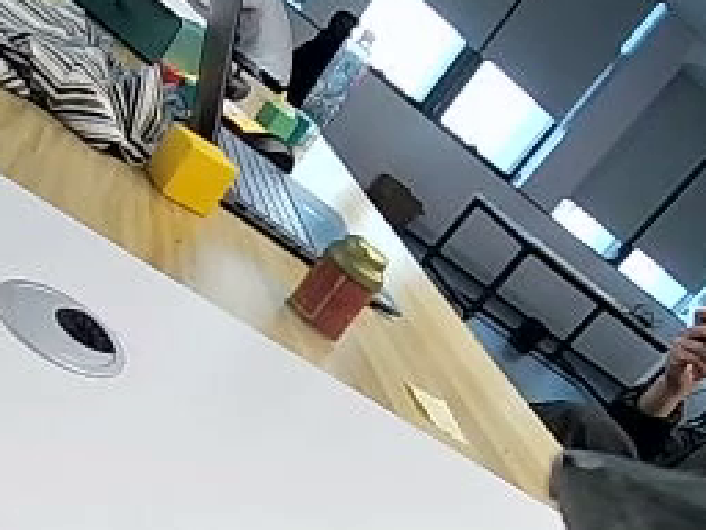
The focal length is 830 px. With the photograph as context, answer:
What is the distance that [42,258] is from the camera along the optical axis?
14.36 inches

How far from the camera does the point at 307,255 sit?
0.769 metres

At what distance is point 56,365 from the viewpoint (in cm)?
29.9

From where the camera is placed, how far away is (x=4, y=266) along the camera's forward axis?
1.098ft

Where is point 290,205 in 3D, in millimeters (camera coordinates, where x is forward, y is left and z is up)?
(857, 64, 58)

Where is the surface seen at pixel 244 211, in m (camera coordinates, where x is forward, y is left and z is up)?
(0.741, 0.096, 0.047)

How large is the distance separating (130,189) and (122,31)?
56.3 cm

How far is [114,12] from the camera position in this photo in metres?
1.091

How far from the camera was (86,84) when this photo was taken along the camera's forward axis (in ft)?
2.093

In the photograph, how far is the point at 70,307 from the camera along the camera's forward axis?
346 millimetres

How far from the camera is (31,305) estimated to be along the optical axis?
324mm

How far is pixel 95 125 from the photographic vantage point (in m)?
0.631

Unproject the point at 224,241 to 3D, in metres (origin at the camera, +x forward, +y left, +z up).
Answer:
(0.651, 0.100, 0.018)
